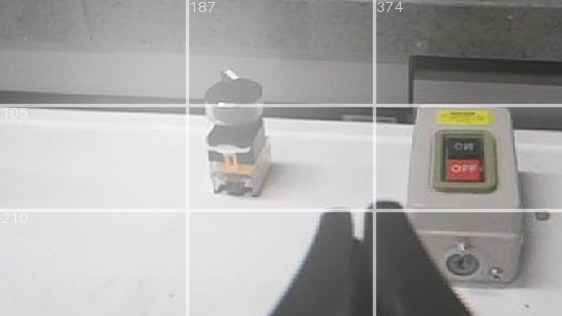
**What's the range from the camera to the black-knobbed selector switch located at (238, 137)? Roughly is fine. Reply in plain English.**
471 mm from the camera.

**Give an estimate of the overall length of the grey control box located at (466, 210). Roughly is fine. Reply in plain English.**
Roughly 104 mm.

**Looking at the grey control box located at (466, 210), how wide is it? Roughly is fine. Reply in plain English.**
I'd say 57 mm.

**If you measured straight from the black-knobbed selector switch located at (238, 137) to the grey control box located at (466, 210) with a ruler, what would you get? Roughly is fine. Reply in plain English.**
Looks like 147 mm.

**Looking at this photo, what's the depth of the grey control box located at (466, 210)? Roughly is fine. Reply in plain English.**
That's 396 mm.

